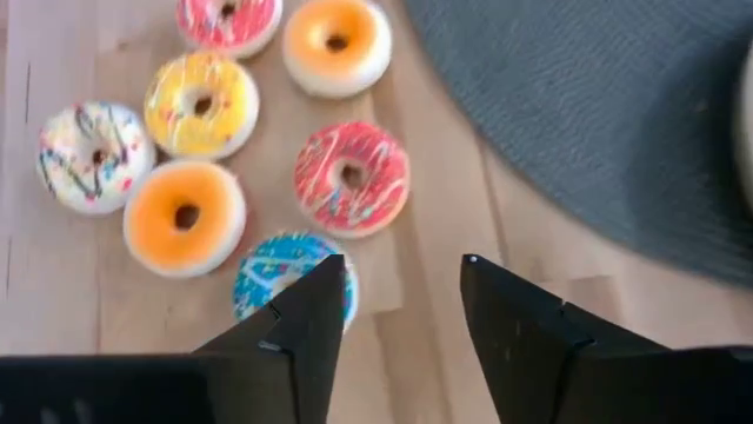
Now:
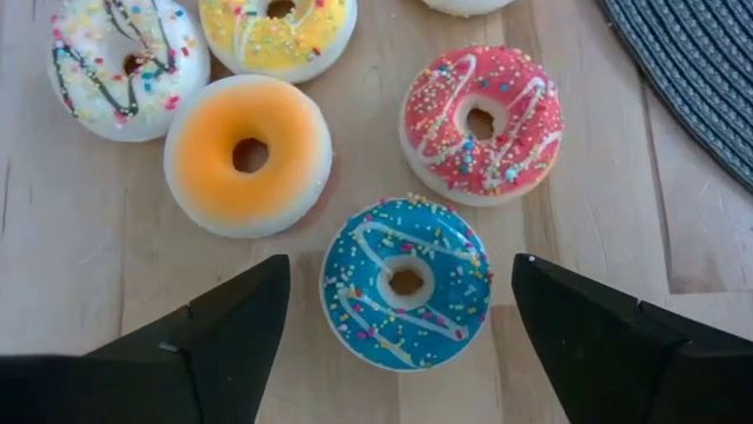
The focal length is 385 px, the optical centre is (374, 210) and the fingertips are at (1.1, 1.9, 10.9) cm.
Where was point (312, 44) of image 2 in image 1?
[224, 132]
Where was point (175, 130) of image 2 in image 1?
[129, 204]
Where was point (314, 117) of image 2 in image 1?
[230, 185]
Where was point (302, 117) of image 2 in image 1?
[221, 186]
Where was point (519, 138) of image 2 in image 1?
[371, 187]
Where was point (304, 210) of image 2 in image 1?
[228, 253]
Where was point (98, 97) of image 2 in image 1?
[73, 184]
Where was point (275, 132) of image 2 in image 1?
[203, 199]
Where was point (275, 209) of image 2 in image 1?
[207, 253]
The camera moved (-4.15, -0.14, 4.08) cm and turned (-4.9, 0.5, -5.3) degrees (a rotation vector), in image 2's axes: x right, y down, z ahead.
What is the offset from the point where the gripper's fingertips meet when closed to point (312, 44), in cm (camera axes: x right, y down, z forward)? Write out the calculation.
In image 1: (224, 132)
Lens distortion: small
Corrected for the turn = (224, 132) rotated by (4.9, -0.5, 5.3) degrees = (226, 83)
Disparity in x = 226 - 312 = -86 px
Pixels from centre = 226 - 374 = -148 px
Depth = (focal length * move right - pixels from centre * move ahead) / disparity = (385 * (-4.15) - (-148) * 4.08) / (-86) = (-1597.75 - (-603.84)) / (-86) = -993.91 / (-86) = 11.6 cm
Right of the camera = (x - centre x) * depth / focal length = (312 - 374) * 11.6 / 385 = -1.9 cm
Down from the camera = (y - centre y) * depth / focal length = (44 - 210) * 11.6 / 385 = -5.0 cm
Offset = (right, down, depth) - fingertips = (-1.9, -5.0, 11.6) - (1.1, 1.9, 10.9) = (-3.0, -6.9, 0.7) cm
Between the fingers? no
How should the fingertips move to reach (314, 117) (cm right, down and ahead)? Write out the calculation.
In image 1: (230, 185)
Lens distortion: small
Corrected for the turn = (230, 185) rotated by (4.9, -0.5, 5.3) degrees = (229, 138)
Disparity in x = 229 - 314 = -85 px
Pixels from centre = 229 - 374 = -145 px
Depth = (focal length * move right - pixels from centre * move ahead) / disparity = (385 * (-4.15) - (-145) * 4.08) / (-85) = (-1597.75 - (-591.6)) / (-85) = -1006.15 / (-85) = 11.8 cm
Right of the camera = (x - centre x) * depth / focal length = (314 - 374) * 11.8 / 385 = -1.8 cm
Down from the camera = (y - centre y) * depth / focal length = (117 - 210) * 11.8 / 385 = -2.9 cm
Offset = (right, down, depth) - fingertips = (-1.8, -2.9, 11.8) - (1.1, 1.9, 10.9) = (-2.9, -4.8, 0.9) cm
Between the fingers? no
